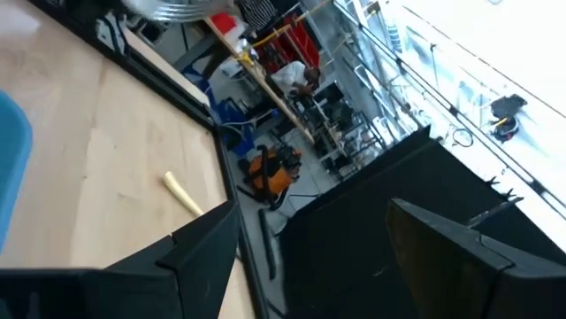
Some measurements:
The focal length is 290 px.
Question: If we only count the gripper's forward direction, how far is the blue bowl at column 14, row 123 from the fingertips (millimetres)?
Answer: 192 millimeters

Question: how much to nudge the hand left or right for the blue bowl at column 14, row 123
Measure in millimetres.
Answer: left 290 millimeters

